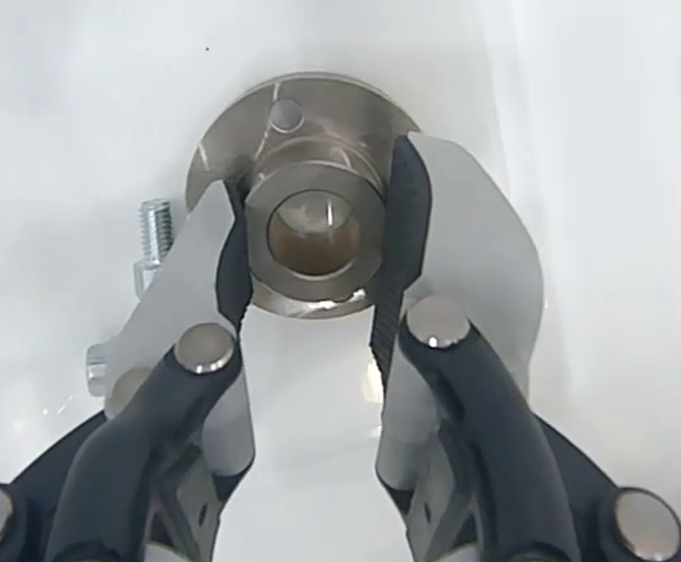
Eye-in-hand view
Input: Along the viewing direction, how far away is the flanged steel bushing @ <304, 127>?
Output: 12.1 centimeters
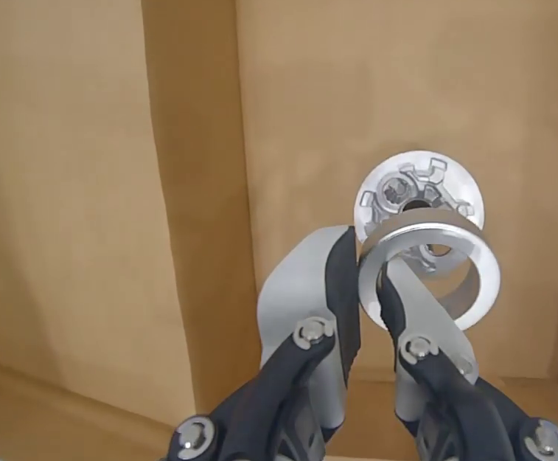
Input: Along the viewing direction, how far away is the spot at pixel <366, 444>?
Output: 17.7 centimeters
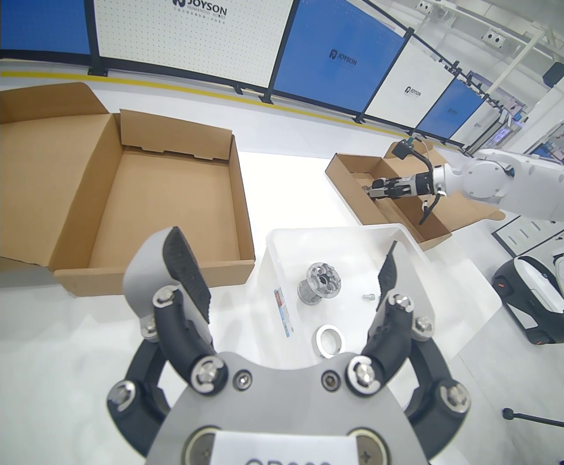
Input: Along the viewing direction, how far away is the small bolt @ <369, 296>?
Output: 40.1 centimeters
